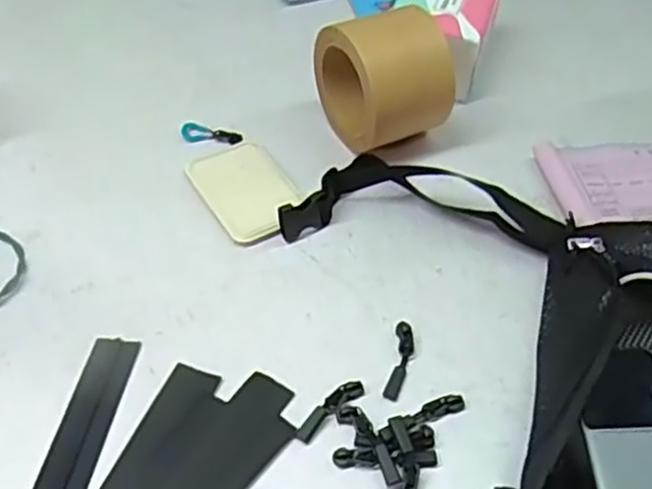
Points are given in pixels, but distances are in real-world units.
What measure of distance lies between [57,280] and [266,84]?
0.925ft

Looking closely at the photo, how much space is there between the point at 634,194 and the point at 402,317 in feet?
0.753

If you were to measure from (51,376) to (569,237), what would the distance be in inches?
14.25

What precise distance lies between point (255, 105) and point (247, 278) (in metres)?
0.213

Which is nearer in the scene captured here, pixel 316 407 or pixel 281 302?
pixel 316 407

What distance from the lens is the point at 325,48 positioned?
0.581 m

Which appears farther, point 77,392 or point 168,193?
point 168,193

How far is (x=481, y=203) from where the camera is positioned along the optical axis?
0.552 metres

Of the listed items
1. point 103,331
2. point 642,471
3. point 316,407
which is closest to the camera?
point 642,471

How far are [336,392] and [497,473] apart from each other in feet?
0.353

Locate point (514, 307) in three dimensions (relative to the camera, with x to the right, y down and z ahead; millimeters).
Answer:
(133, 44, 490)

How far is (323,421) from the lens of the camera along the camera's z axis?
0.430 meters

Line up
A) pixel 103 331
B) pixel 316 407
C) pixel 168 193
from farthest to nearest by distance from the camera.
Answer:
pixel 168 193 > pixel 103 331 > pixel 316 407

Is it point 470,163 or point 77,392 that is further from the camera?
point 470,163

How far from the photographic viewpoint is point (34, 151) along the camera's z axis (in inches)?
23.74

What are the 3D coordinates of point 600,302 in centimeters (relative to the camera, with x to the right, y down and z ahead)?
(17.4, 3.7, 44.0)

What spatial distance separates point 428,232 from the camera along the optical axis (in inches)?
21.38

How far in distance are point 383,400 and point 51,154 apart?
14.21 inches

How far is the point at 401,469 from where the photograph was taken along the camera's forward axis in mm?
405

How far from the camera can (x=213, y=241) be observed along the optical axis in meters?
0.532

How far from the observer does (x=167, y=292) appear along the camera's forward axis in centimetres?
50.0

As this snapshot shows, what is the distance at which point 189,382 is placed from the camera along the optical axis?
0.449 m

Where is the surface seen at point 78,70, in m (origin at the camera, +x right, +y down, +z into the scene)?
(-0.237, -0.167, 0.680)
